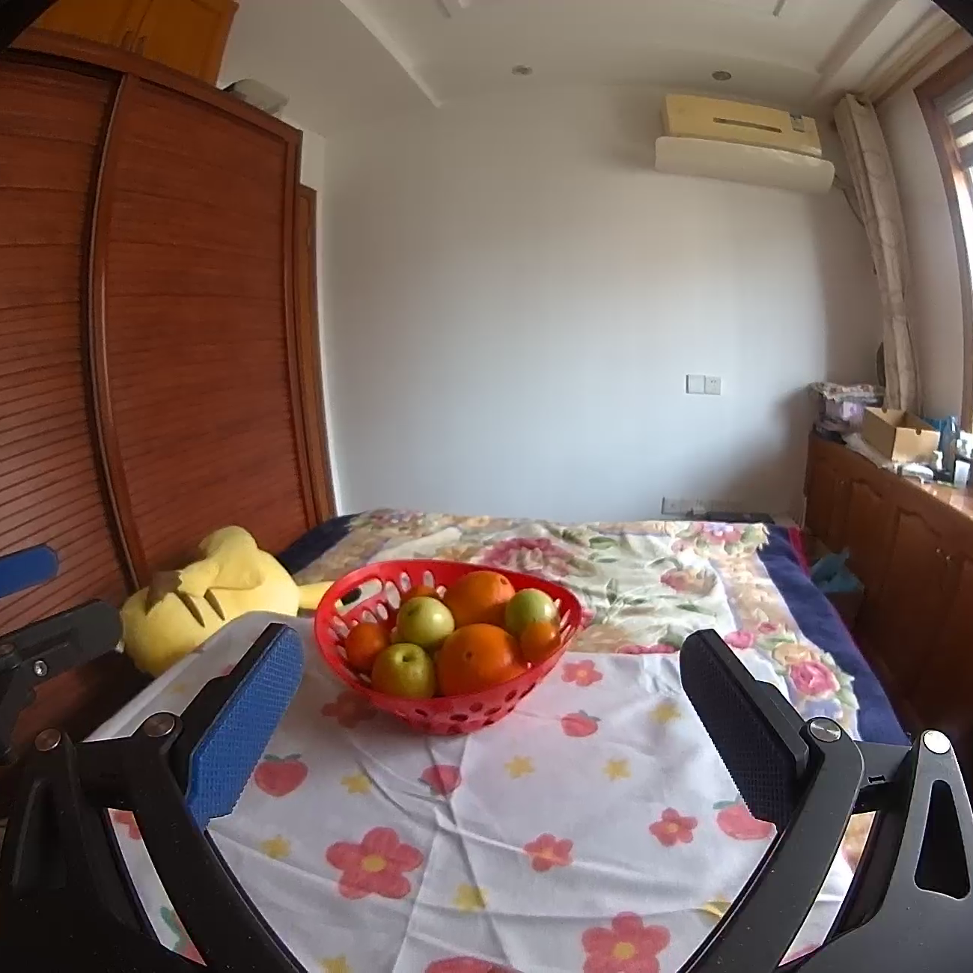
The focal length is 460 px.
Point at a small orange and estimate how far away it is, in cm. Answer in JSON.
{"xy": [480, 656], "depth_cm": 34.4}
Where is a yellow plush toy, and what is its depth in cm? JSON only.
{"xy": [235, 579], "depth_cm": 75.0}
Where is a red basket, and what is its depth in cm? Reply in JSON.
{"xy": [381, 582], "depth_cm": 47.8}
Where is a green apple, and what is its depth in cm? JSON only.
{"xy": [401, 670], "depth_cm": 34.7}
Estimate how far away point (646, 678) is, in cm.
42.2
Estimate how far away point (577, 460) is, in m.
2.167
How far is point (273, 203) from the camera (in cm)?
105.2
